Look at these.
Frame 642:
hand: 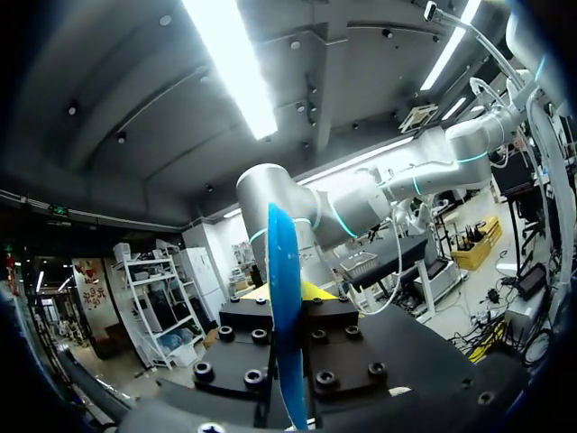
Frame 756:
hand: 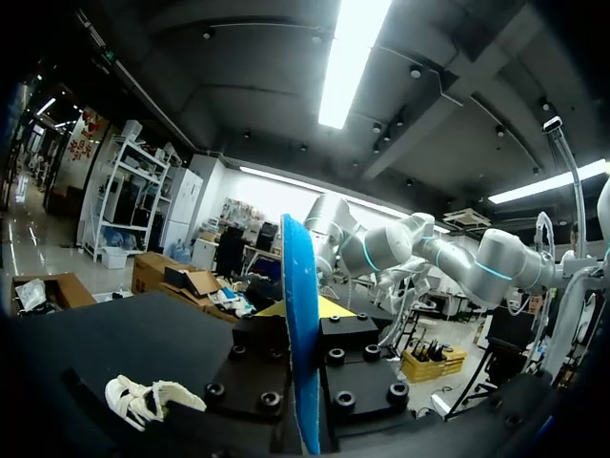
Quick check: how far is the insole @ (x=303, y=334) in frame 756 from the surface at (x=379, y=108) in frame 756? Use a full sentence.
The estimated distance from the surface at (x=379, y=108) in frame 756 to the insole @ (x=303, y=334) in frame 756 is 3.22m.
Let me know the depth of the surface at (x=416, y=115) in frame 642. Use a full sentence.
The image puts the surface at (x=416, y=115) in frame 642 at a depth of 3.48m.
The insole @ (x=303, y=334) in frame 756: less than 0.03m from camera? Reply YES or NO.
NO.
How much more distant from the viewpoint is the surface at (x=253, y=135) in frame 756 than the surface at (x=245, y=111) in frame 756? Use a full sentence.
Compared with the surface at (x=245, y=111) in frame 756, the surface at (x=253, y=135) in frame 756 is farther from the lens by 0.95m.
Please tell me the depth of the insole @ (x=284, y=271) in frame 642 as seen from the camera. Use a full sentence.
The insole @ (x=284, y=271) in frame 642 has a depth from the camera of 0.08m.
